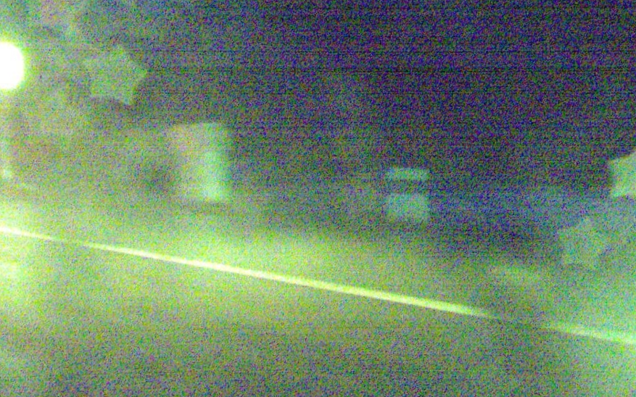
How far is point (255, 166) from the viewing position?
22650mm

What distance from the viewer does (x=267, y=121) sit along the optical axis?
25.4 meters

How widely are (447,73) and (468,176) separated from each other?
4071 mm

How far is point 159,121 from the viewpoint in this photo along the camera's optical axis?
86.6ft

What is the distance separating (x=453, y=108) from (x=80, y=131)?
1672 cm

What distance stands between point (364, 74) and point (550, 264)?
26.1 feet

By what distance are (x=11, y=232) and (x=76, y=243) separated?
2560 millimetres

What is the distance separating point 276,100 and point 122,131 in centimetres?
1007

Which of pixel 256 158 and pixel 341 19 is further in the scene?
pixel 341 19

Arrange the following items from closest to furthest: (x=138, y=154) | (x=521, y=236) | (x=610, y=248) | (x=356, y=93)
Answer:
(x=610, y=248) → (x=521, y=236) → (x=356, y=93) → (x=138, y=154)

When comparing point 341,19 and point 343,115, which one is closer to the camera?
point 343,115

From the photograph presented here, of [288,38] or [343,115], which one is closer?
[343,115]

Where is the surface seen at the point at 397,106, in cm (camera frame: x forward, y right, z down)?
(2028, 225, -255)

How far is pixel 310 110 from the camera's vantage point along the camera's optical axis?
2071 cm

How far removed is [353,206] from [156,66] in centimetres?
1637

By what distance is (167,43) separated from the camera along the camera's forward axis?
1280 inches

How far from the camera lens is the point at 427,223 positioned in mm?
14234

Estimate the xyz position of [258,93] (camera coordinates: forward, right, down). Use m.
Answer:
(21.87, -1.76, -3.07)

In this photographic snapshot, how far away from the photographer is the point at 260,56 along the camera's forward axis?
26.7m

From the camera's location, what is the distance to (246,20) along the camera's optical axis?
102 ft

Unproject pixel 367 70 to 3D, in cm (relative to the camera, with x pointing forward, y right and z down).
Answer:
(2155, 149, -374)

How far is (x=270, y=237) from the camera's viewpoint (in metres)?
11.3

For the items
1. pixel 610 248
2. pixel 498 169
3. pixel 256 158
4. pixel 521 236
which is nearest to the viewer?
pixel 610 248
